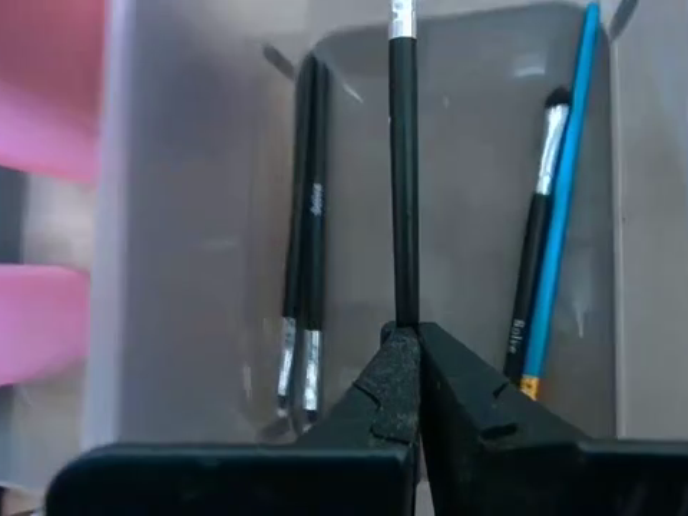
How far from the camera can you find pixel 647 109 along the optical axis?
5.96 inches

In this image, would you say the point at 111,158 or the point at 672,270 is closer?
the point at 111,158

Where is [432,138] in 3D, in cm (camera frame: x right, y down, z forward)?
(3.3, -4.5, 17.5)

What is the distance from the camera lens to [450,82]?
0.570 ft

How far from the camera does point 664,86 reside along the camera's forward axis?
150mm

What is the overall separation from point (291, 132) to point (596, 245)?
125 millimetres

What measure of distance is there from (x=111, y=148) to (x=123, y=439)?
0.073m

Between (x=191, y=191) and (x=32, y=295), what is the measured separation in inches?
4.20

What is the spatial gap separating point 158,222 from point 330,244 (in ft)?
0.233

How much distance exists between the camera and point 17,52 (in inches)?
5.42

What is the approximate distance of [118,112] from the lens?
119mm

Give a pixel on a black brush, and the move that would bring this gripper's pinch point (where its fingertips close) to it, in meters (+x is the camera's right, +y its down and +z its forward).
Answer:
[402,187], offset (-0.004, -0.035, -0.009)

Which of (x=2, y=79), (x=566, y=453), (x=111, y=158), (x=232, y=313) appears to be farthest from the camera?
(x=232, y=313)

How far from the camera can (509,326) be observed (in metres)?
0.160

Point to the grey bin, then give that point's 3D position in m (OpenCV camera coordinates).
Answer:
(654,228), at (0.103, -0.010, 0.148)

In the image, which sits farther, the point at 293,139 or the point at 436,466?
the point at 293,139

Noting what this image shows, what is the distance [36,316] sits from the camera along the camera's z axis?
0.202m

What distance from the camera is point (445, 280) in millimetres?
169

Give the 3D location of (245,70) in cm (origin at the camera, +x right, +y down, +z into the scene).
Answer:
(-4.1, -7.8, 19.6)
